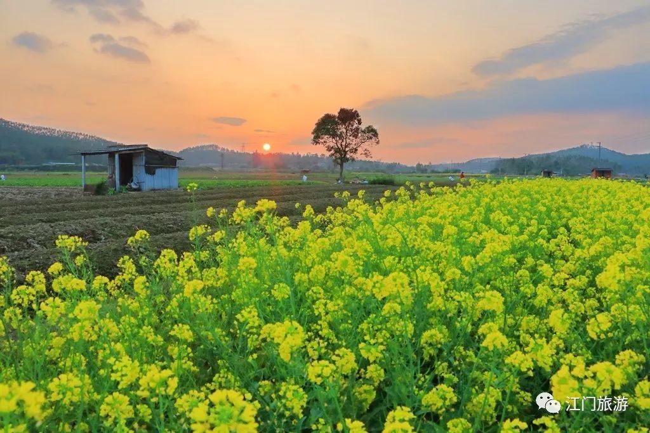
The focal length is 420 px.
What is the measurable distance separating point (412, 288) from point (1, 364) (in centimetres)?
356

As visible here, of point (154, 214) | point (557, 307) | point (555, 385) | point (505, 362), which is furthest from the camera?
point (154, 214)

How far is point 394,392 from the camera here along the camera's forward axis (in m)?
2.96

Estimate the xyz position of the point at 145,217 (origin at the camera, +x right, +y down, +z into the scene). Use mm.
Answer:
(-6619, 23, 15609)

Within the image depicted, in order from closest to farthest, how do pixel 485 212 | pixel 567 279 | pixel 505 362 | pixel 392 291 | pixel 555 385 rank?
pixel 555 385 → pixel 505 362 → pixel 392 291 → pixel 567 279 → pixel 485 212

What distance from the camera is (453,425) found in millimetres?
2551

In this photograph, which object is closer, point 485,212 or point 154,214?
point 485,212

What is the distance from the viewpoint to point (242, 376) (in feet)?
10.8

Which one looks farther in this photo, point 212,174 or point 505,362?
point 212,174

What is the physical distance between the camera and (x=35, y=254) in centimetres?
949

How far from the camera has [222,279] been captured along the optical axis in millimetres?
5152

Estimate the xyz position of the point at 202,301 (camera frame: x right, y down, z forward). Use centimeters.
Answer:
(-103, 72, 359)

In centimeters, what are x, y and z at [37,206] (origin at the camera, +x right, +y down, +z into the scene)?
(-1346, -48, 1989)

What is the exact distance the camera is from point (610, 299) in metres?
4.05

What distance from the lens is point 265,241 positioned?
6531mm

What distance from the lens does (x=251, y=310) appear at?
3623 millimetres

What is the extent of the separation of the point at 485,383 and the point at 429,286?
143 cm

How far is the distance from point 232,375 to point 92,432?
0.92 metres

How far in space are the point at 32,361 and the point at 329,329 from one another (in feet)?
7.97

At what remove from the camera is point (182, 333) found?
3332 millimetres

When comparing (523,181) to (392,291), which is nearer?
(392,291)

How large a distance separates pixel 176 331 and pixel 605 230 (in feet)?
24.3

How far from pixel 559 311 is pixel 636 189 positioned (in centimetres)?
1667
